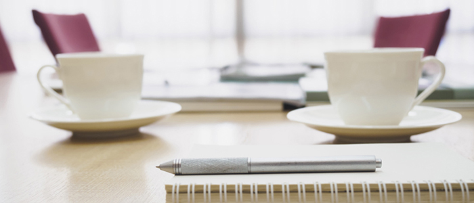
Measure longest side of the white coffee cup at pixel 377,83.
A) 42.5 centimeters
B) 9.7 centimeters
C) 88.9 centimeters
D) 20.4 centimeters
B
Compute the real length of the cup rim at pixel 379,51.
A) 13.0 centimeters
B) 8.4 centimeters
B
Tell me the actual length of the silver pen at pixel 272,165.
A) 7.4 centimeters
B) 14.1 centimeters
B
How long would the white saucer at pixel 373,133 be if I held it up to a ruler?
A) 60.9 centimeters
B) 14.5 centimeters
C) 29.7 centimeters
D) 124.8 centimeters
B
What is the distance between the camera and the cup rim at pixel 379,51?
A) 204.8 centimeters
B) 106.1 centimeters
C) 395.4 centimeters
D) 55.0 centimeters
D
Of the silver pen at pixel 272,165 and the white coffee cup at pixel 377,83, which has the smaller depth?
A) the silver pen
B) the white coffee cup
A
